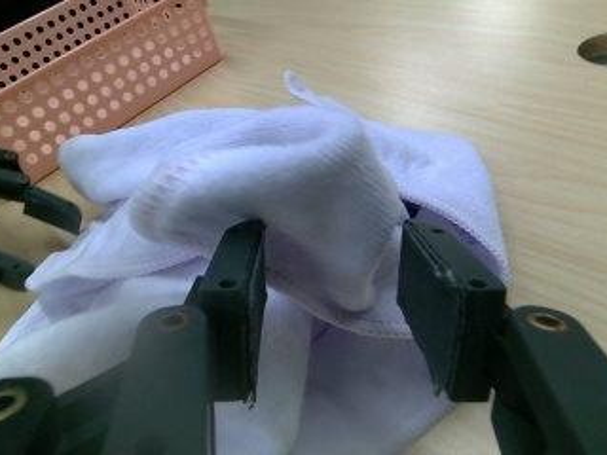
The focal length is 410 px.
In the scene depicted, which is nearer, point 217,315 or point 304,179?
point 217,315

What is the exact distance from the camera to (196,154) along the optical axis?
0.354 feet

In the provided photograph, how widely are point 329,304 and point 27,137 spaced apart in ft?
1.15

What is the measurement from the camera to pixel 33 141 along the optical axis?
364 mm

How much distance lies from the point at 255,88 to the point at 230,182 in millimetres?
326

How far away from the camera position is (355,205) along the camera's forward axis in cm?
11.0

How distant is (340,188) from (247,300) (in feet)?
0.14

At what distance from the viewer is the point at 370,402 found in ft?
0.59

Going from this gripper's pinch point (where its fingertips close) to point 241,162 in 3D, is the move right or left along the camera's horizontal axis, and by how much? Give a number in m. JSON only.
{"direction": "left", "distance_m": 0.022}

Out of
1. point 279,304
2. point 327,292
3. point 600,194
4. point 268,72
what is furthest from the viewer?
point 268,72

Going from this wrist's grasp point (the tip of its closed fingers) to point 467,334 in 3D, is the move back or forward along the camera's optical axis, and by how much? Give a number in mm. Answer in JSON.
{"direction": "back", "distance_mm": 41}

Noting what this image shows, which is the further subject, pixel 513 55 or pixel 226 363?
pixel 513 55

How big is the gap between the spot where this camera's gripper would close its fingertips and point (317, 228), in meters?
0.007

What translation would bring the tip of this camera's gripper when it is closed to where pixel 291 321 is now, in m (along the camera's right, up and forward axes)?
(-0.012, -0.030, 0.049)

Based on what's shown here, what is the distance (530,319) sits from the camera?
0.220 ft

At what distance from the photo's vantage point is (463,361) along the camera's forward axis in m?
0.07

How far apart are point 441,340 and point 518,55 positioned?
0.33 m

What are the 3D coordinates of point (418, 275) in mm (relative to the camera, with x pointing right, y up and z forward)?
(25, -10, 90)

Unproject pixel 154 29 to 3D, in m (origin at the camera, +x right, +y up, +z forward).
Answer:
(-0.145, 0.194, 0.398)

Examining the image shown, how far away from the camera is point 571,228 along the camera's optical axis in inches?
8.33

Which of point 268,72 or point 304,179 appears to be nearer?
point 304,179

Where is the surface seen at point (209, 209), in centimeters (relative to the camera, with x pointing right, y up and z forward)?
(-2.4, 0.5, 10.3)

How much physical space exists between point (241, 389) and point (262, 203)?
4.5 centimetres

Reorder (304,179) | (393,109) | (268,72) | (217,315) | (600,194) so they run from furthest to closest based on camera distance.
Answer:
1. (268,72)
2. (393,109)
3. (600,194)
4. (304,179)
5. (217,315)

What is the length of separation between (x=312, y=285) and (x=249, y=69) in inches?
13.91

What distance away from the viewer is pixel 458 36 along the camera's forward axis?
1.204 feet

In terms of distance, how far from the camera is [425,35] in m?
0.38
